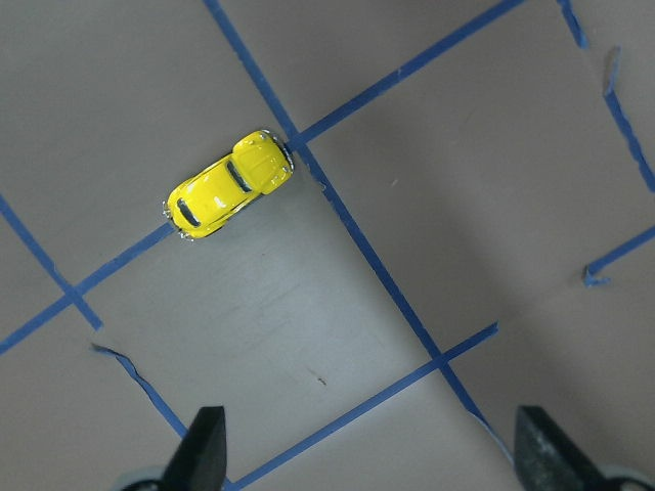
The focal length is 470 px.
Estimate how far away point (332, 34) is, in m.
0.37
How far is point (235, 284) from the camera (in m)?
0.41
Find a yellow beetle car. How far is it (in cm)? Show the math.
Location: (201, 205)
Edges: (175, 225), (284, 145)
Size in pixels = √((284 − 175)² + (225 − 145)²) = 135 px
Real size ≈ 10.6 cm
Depth = focal length × real size / size in pixels = 470 × 10.6 / 135 = 36.9 cm
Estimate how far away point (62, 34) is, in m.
0.36
